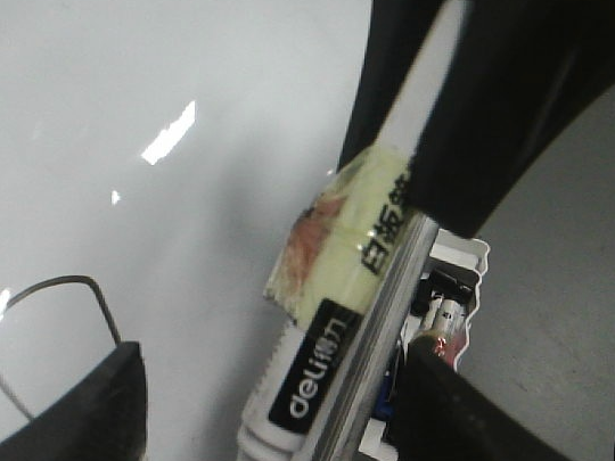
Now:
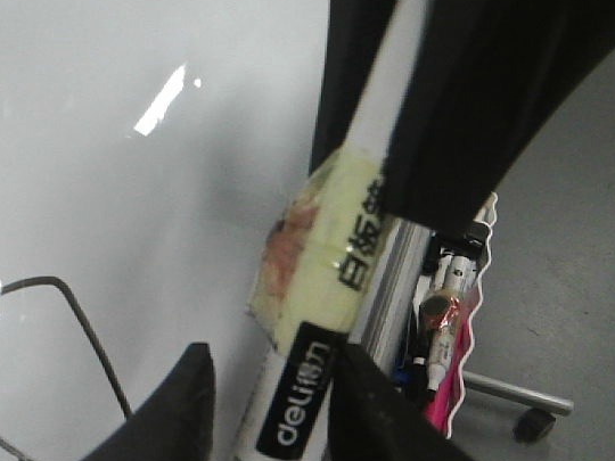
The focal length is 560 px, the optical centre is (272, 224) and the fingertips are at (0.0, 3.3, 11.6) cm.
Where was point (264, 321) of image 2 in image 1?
[285, 300]
